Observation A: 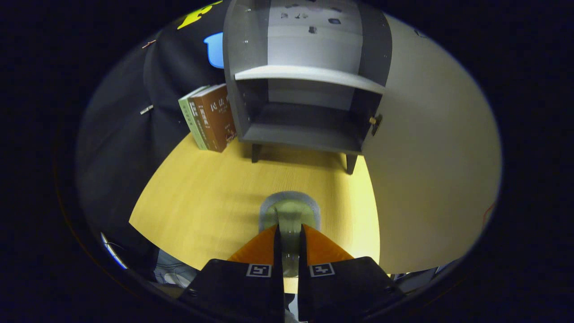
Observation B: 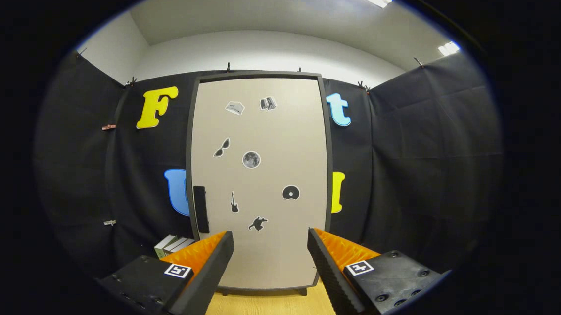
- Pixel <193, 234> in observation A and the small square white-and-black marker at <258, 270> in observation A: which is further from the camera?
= pixel <193, 234> in observation A
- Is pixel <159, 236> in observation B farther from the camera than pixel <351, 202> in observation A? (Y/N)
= Y
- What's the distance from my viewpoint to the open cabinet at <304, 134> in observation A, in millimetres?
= 395
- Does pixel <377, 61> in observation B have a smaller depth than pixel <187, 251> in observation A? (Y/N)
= N
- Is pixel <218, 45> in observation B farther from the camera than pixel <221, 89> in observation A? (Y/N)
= Y
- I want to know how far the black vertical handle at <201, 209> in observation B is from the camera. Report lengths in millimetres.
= 358
